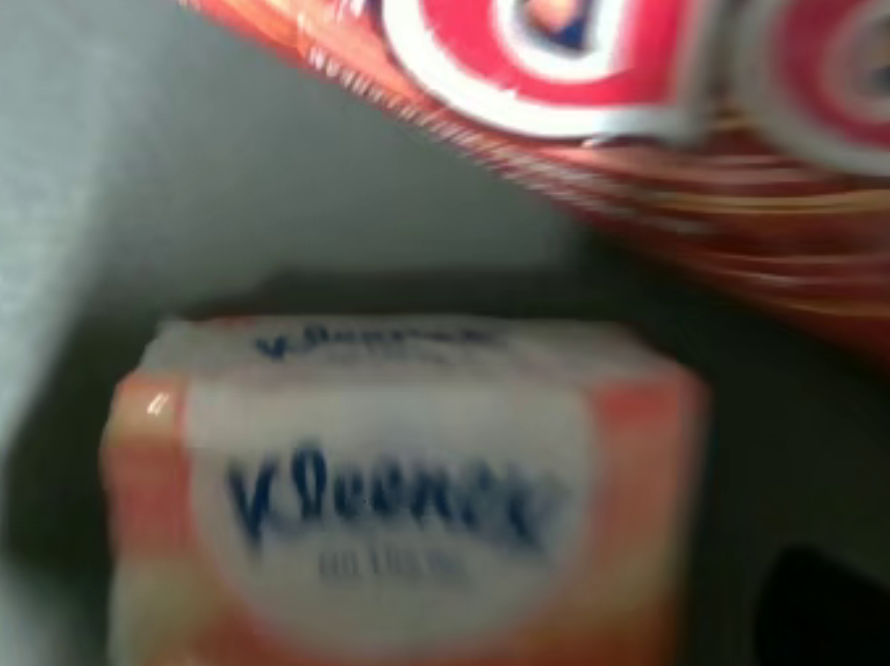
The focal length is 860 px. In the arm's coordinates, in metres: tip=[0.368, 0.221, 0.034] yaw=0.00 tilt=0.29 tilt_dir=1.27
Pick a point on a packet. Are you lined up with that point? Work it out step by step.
Packet: pixel (401, 483)
Spot straight below the gripper: (338, 593)
Gap right in the picture ≈ 0.004 m
Gap up in the picture ≈ 0.021 m
Picture right, in the arm's axes = (cos(yaw), sin(yaw)) = (cos(0.00), sin(0.00)) = (1.000, 0.000)
Picture up, in the arm's axes = (-sin(yaw), cos(yaw)) = (0.000, 1.000)
Move = gap right × picture right + gap up × picture up = 0.004 × (1.000, 0.000) + 0.021 × (0.000, 1.000) = (0.004, 0.021) m
New position = tip + move = (0.368, 0.221) + (0.004, 0.021) = (0.372, 0.242) m
Length of the move = √(0.004² + 0.021²) = 0.021 m
Lined up (within 0.02 m)? 0.021 ≥ 0.02, so no
